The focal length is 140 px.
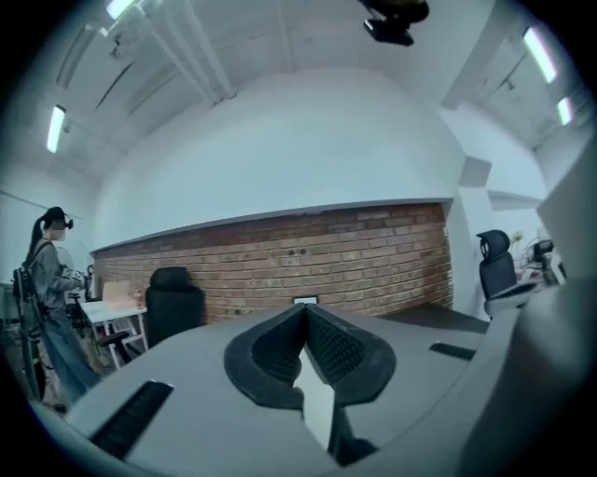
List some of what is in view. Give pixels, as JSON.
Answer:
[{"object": "person", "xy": [51, 299]}]

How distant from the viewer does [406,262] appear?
29.57 inches

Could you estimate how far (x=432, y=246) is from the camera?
744 mm

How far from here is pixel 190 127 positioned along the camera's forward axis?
3.154ft

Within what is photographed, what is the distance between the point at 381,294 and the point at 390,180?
67.0cm

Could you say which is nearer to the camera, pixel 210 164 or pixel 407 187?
pixel 407 187

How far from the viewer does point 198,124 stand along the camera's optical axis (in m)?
0.950

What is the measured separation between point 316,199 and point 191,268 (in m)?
0.998

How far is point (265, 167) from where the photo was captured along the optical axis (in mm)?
777

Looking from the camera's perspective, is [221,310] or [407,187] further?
[221,310]

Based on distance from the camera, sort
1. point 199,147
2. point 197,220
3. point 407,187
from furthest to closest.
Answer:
point 199,147 → point 197,220 → point 407,187

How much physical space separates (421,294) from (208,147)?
6.043 ft

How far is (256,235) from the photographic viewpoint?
0.861 metres

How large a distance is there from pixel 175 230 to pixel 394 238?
58.75 inches

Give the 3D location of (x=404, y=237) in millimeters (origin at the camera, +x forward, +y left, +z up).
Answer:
(775, -648, 1)

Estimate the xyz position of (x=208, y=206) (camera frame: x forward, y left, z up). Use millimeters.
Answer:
(781, 585, 195)

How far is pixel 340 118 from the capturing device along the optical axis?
2.549 ft

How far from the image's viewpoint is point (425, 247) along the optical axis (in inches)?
29.46
